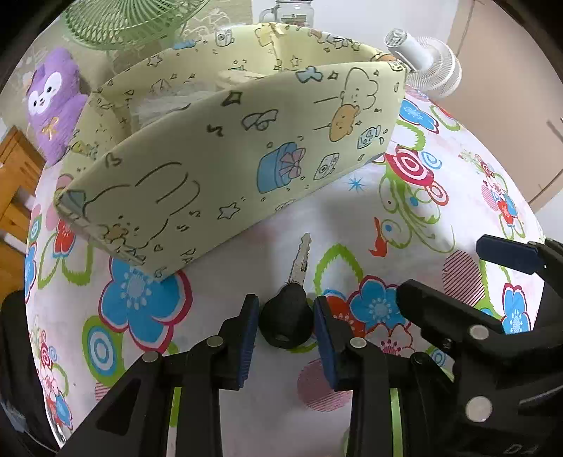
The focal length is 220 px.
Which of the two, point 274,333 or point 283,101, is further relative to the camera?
point 274,333

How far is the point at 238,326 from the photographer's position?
8.7 cm

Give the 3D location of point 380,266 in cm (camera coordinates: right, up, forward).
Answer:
(6.6, -1.5, 13.7)

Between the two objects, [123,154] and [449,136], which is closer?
[123,154]

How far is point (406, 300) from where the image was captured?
0.272ft

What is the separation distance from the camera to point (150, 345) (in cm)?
11.4

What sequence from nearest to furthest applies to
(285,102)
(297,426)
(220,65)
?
(285,102) → (297,426) → (220,65)

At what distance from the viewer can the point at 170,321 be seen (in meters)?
0.121

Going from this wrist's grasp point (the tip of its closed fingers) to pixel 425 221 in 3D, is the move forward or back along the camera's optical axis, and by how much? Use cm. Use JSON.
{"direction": "forward", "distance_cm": 2.1}

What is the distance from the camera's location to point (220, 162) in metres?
0.080

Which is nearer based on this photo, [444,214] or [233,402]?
[233,402]

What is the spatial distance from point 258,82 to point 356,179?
0.128 metres

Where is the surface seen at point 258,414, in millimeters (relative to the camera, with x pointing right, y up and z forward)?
(-15, -102, 100)

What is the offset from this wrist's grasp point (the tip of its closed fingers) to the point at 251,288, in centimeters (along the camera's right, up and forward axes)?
(-2.0, 0.8, 0.1)

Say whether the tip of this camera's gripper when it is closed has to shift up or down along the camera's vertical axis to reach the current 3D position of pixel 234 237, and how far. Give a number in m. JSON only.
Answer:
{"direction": "up", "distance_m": 0.040}

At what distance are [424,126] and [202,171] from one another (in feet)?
0.945

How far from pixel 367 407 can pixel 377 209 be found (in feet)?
0.465

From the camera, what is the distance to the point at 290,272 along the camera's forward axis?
0.136 meters

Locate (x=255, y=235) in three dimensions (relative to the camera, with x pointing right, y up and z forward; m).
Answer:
(-0.019, 0.007, 0.145)

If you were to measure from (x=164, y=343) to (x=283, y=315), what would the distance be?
8.2 centimetres

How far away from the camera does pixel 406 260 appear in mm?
139

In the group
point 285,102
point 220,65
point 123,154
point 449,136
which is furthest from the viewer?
point 449,136

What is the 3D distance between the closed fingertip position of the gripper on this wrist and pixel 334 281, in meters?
0.035

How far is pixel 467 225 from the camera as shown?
0.498 feet

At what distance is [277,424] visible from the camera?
3.84 inches

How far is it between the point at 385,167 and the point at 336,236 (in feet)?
0.297

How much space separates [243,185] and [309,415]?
0.136 metres
